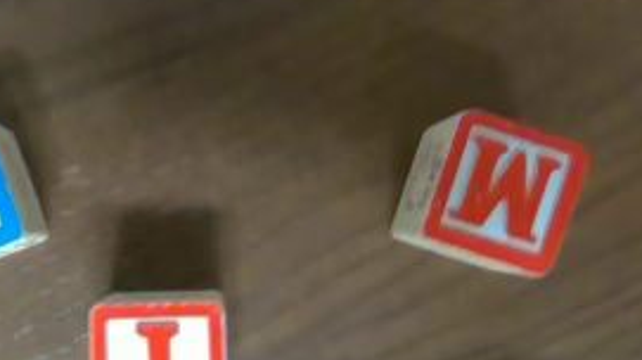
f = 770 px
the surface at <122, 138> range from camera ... 197 mm
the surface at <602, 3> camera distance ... 217 mm
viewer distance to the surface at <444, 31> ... 211 mm
